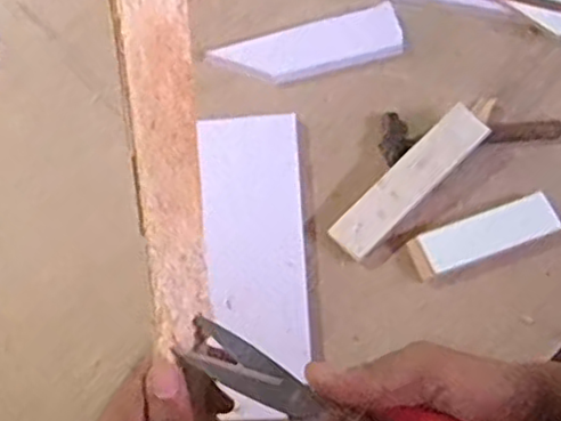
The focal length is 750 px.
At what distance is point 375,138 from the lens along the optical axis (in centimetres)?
85.6

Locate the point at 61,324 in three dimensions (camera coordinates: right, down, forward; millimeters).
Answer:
(-237, 123, 780)

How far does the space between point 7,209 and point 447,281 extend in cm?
48.3

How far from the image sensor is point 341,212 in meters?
0.817

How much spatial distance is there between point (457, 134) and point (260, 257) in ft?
0.799

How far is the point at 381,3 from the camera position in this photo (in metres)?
0.903

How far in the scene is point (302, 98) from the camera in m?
0.884

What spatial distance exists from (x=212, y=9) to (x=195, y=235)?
0.605 metres

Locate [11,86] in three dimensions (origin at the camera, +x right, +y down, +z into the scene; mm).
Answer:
(-320, -146, 880)

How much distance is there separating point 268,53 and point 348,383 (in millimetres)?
594

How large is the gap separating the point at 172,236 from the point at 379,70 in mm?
570

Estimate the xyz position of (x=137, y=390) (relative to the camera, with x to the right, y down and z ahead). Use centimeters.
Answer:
(-7.4, 9.2, 37.1)

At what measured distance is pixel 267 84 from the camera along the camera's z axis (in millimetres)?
887

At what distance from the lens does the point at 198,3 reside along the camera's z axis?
929 millimetres

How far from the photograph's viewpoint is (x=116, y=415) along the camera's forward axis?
36.7 cm

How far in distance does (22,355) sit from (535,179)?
57.1cm

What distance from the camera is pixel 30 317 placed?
0.781m

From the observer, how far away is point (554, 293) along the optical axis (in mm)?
777
